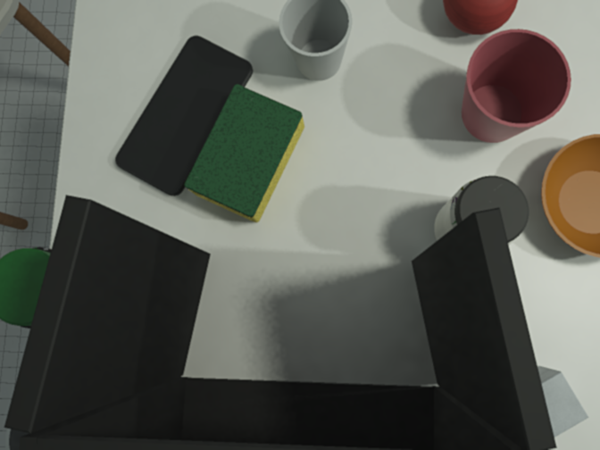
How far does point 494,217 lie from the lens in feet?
0.952

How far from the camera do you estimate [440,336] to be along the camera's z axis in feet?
1.541

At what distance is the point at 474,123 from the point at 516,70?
70 millimetres

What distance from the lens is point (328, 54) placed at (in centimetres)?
52.1

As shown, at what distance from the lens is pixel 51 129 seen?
1480mm

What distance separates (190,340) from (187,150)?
18.9cm

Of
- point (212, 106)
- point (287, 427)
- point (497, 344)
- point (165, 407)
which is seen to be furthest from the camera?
point (212, 106)

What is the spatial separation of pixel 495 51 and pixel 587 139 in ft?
0.399

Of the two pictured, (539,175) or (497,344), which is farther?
(539,175)

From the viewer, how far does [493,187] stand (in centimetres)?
45.9

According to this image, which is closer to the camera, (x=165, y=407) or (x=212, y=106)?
(x=165, y=407)

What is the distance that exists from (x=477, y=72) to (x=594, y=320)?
0.861 feet

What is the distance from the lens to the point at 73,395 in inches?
13.07

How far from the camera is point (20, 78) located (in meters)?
1.508

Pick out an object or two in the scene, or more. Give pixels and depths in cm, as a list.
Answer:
- sponge (245,153): 55.4 cm
- phone (182,114): 59.8 cm
- cup (513,85): 56.9 cm

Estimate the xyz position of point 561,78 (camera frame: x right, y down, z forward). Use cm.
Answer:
(23.0, -12.9, 50.0)

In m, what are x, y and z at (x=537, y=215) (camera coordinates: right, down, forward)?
(0.234, -0.009, 0.563)

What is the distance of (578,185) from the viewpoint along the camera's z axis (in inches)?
22.07
